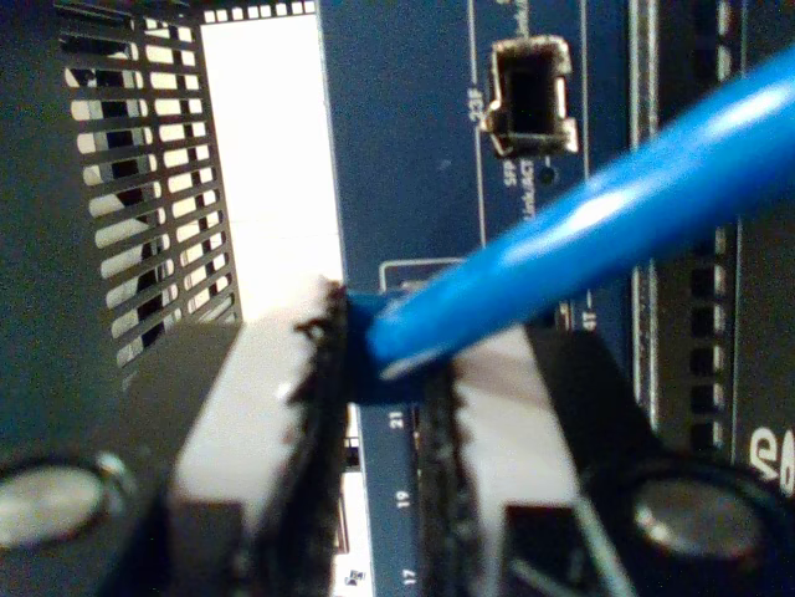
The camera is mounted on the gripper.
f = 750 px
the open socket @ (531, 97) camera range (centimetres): 11.4
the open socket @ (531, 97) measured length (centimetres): 1.8
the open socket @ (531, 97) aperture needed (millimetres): 11
